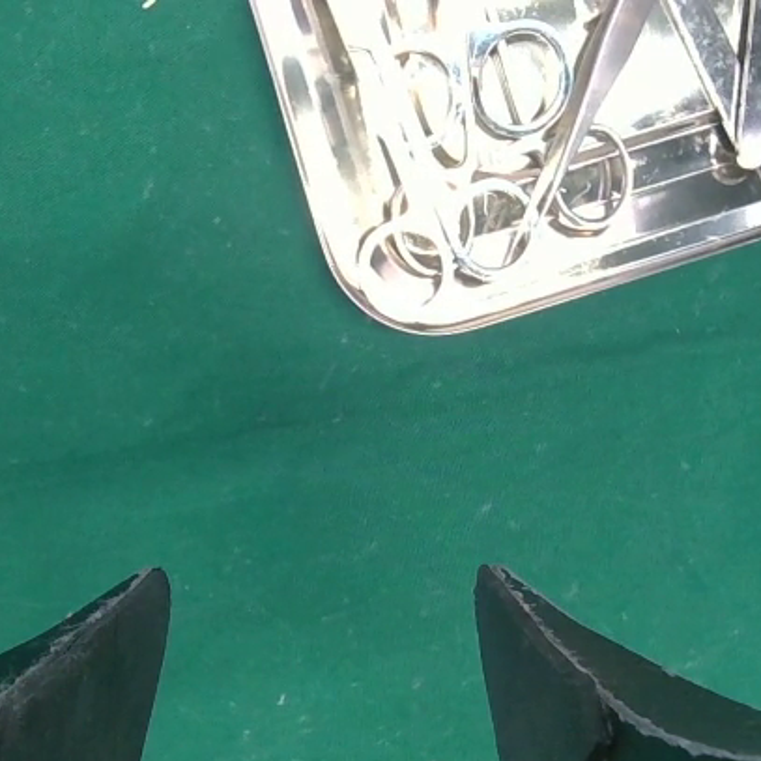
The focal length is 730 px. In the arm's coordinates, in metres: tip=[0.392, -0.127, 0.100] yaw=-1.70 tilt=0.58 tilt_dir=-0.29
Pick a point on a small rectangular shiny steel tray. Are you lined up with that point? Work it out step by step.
Small rectangular shiny steel tray: at (507, 159)
Where the gripper would land: (307, 462)
Gap right in the image ≈ 0.058 m
Gap up in the image ≈ 0.089 m
Image right, in the arm's axes = (cos(yaw), sin(yaw)) = (cos(-1.70), sin(-1.70)) = (-0.129, -0.992)
Image up, in the arm's axes = (-sin(yaw), cos(yaw)) = (0.992, -0.129)
Move = gap right × image right + gap up × image up = 0.058 × (-0.129, -0.992) + 0.089 × (0.992, -0.129) = (0.081, -0.069) m
New position = tip + move = (0.392, -0.127) + (0.081, -0.069) = (0.473, -0.196) m
Length of the move = √(0.081² + (-0.069)²) = 0.106 m
Lined up (within 0.02 m)? 0.106 ≥ 0.02, so no
